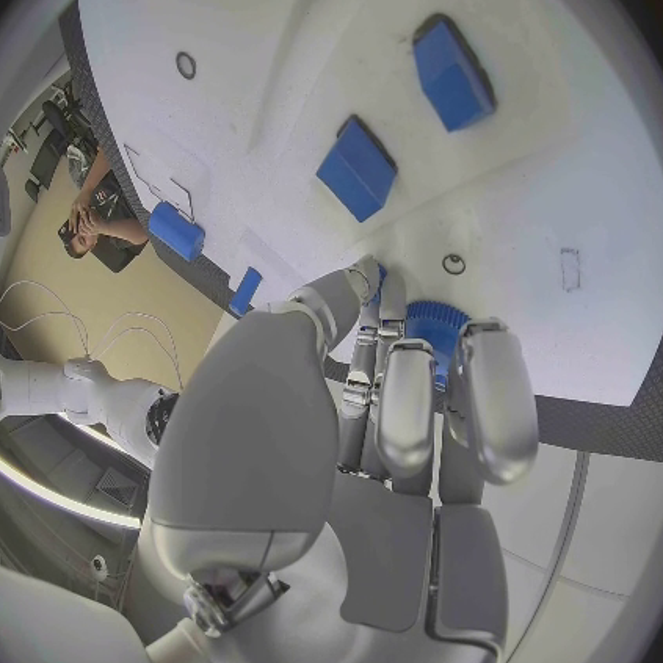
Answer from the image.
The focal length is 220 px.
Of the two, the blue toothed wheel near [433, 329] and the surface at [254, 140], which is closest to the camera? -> The surface at [254, 140]
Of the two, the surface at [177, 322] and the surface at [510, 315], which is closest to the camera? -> The surface at [510, 315]
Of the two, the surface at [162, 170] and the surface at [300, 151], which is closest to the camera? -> The surface at [300, 151]
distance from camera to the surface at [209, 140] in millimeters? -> Roughly 94 millimeters
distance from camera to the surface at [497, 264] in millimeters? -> Roughly 79 millimeters
